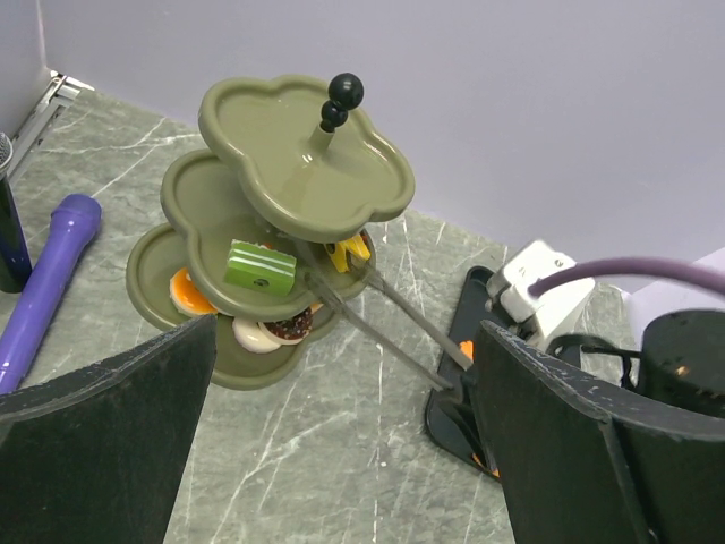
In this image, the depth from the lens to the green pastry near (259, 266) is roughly 423 mm.
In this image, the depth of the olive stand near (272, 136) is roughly 393 mm.
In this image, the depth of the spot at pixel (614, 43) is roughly 565 mm.
